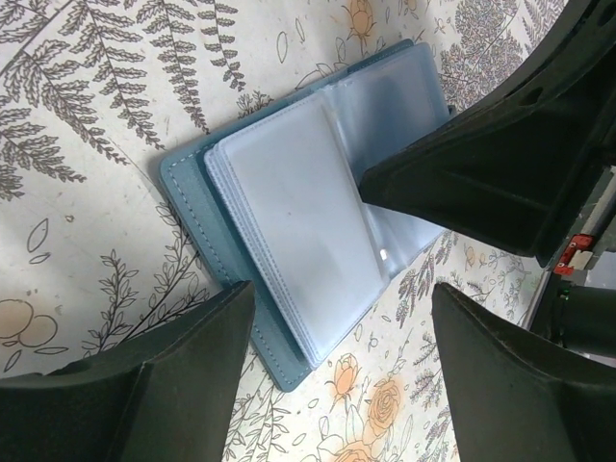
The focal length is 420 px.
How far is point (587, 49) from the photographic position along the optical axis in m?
0.129

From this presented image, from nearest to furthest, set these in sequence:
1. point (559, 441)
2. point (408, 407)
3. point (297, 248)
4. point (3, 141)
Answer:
point (559, 441) < point (3, 141) < point (297, 248) < point (408, 407)

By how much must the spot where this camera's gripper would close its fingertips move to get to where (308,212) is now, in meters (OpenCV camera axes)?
(-0.012, -0.028, 0.018)

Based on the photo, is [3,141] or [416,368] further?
[416,368]

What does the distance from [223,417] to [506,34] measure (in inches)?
13.10

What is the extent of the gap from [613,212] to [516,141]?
44 millimetres

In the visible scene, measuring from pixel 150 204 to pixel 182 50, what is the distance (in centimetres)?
5.2

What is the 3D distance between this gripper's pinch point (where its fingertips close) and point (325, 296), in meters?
0.026

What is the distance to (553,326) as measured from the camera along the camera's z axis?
1.165 ft

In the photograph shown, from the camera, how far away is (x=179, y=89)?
0.141m

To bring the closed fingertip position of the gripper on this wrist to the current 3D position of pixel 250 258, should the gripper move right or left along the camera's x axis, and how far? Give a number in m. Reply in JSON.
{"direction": "left", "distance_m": 0.033}

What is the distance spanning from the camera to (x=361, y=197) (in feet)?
0.615

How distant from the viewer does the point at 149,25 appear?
0.134 meters

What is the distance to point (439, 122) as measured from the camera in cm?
22.0

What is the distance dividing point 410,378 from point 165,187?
17.2 cm

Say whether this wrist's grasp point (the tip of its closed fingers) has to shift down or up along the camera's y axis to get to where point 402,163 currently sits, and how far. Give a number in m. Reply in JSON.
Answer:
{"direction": "up", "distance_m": 0.049}

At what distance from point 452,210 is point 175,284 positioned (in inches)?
4.60

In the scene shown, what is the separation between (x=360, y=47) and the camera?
198 mm

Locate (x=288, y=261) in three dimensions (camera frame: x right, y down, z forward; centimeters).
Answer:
(-0.7, 1.2, 16.0)

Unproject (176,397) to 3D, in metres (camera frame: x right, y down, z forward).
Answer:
(-0.026, 0.034, 0.086)

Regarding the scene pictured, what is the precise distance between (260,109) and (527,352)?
0.125m

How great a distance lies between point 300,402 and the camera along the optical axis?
0.177 m

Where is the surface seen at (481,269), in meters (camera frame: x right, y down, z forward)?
(0.125, 0.027, 0.287)

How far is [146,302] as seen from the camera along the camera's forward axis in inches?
5.32

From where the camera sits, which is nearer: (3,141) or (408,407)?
(3,141)

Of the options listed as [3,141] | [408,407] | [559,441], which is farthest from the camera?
[408,407]
